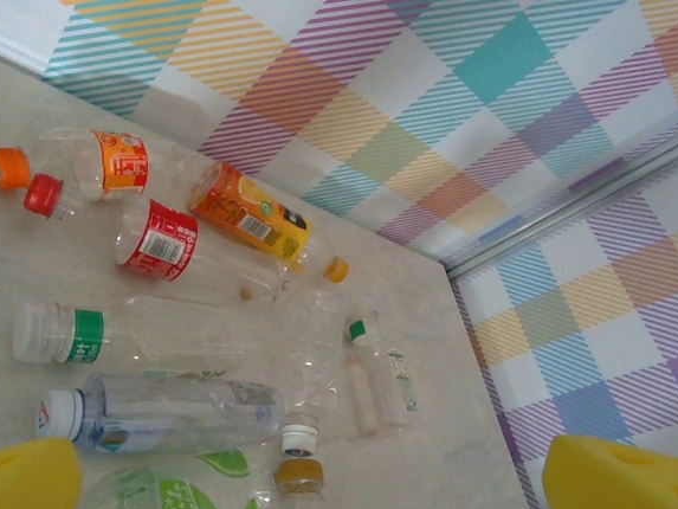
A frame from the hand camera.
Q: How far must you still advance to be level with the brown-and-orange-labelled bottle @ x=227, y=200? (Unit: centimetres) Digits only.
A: 39.1
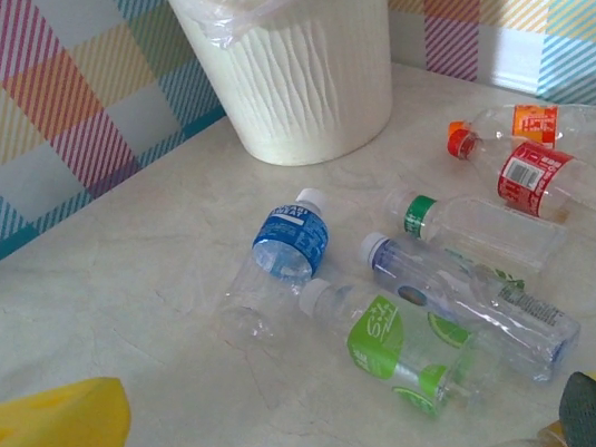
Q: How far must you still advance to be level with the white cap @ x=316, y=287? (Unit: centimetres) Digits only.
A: 23.7
